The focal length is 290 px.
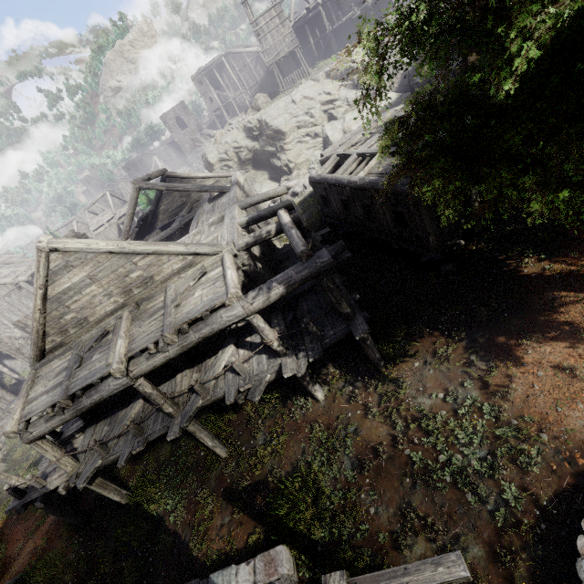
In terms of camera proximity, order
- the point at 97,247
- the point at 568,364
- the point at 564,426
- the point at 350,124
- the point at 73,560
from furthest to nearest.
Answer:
the point at 350,124 → the point at 73,560 → the point at 97,247 → the point at 568,364 → the point at 564,426

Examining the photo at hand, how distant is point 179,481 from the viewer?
11.4 m

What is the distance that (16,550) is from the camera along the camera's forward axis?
13461 millimetres

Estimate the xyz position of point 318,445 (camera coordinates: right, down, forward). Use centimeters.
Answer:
(87, 499, 948)

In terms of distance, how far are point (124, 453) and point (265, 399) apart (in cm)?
499

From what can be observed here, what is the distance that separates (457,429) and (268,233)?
791cm

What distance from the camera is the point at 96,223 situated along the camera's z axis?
4362 centimetres

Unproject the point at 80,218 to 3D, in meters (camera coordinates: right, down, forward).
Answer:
(-40.17, -13.97, 55.53)

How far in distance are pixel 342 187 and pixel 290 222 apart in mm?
7250

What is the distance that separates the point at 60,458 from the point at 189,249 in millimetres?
8547

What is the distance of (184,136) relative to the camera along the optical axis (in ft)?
203

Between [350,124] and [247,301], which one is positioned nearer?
[247,301]

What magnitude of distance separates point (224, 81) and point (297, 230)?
5433 cm

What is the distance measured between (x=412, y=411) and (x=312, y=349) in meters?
3.45

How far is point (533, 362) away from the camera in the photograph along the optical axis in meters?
7.88

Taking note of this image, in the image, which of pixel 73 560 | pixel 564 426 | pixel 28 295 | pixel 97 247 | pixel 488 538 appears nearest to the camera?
pixel 488 538

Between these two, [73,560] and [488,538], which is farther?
[73,560]

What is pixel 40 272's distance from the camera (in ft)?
30.3

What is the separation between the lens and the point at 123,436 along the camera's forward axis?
1046 cm

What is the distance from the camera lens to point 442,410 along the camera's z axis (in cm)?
827

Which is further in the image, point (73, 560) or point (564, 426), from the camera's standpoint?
point (73, 560)

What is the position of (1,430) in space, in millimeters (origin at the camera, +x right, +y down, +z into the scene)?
(-21617, 10282, 21719)

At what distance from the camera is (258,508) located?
29.8 feet
